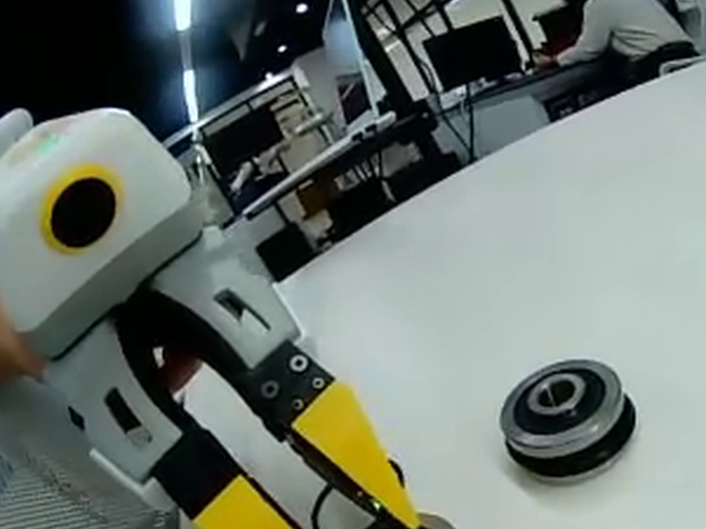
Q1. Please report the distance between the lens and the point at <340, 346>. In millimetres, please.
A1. 338 millimetres

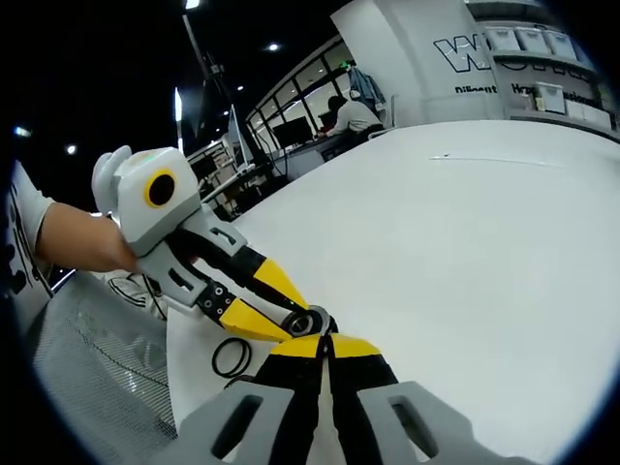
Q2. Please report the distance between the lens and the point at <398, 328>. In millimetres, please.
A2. 122 millimetres

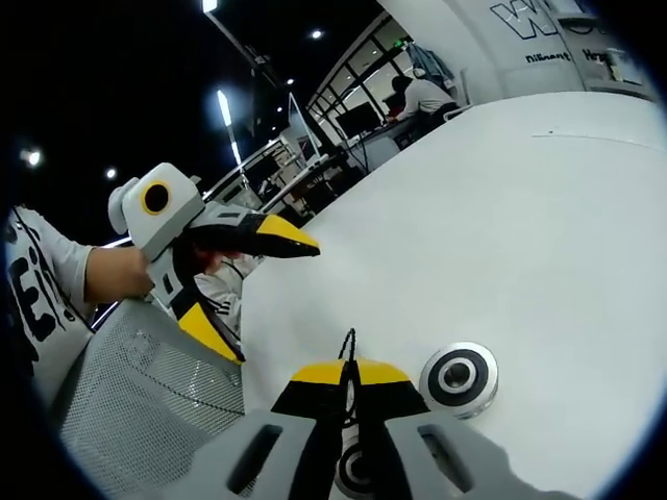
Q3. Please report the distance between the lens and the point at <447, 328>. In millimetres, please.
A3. 131 millimetres

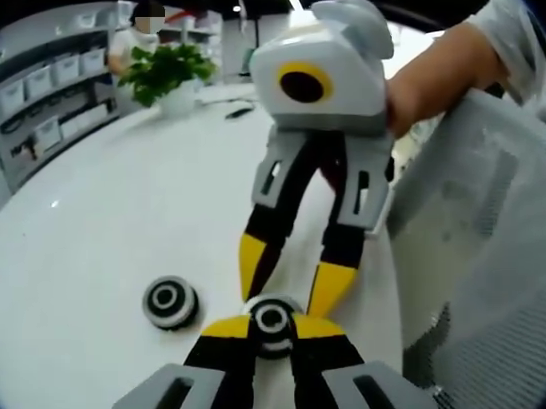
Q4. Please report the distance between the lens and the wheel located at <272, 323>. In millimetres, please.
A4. 117 millimetres

